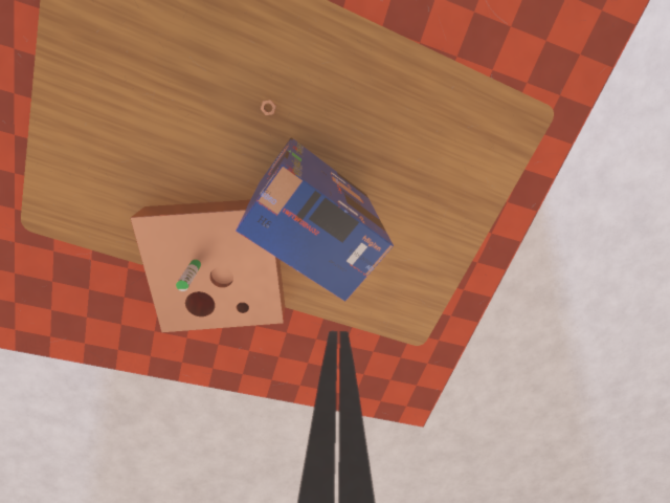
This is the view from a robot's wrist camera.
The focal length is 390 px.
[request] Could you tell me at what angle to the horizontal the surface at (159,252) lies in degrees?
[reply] 0 deg
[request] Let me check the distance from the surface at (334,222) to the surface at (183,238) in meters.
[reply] 0.19 m
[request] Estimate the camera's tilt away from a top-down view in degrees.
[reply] 24 deg
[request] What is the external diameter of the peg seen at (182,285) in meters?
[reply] 0.01 m
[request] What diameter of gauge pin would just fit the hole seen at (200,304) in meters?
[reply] 0.03 m
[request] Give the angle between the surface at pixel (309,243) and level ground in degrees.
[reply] 0 deg
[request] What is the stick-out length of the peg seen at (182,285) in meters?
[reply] 0.05 m
